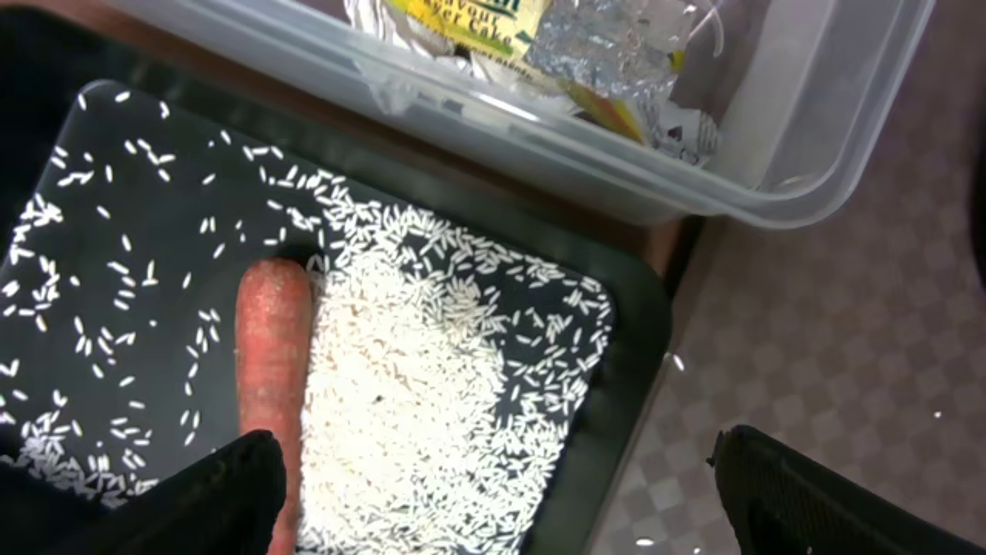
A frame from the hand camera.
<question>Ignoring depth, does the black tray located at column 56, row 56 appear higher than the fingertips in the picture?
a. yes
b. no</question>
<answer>a. yes</answer>
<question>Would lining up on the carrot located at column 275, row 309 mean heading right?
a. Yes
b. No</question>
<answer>b. No</answer>
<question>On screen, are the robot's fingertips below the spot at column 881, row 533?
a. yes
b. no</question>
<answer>b. no</answer>
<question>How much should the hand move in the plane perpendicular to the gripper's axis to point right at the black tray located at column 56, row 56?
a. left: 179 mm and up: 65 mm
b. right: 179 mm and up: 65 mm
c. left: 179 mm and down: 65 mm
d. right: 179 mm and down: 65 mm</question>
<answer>a. left: 179 mm and up: 65 mm</answer>
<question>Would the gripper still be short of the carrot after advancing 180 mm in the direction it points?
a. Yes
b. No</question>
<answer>b. No</answer>
